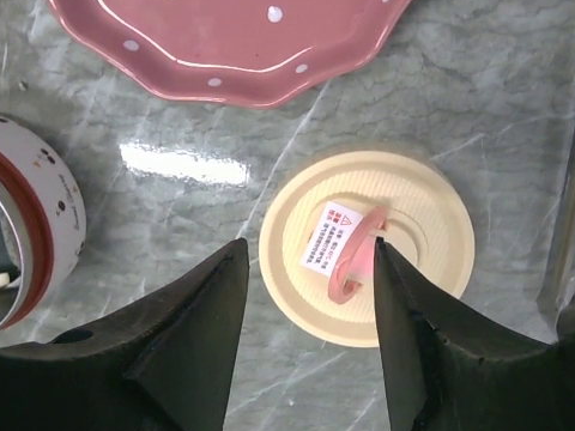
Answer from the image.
What's the camera depth reading for the pink white-dotted plate at [240, 7] in centimetres? A rough figure will do. Just the number.
Answer: 23
What's the camera depth reading for the lid at [357, 196] in centimetres? A rough figure will do. Just the number.
Answer: 25
Is the lid at [357, 196] positioned to the left or right of the gripper in this frame?
Answer: right
How far do I shift left or right to line up with the pink white-dotted plate at [240, 7] in centimetres? A rough figure will do.
Answer: 4 to the left
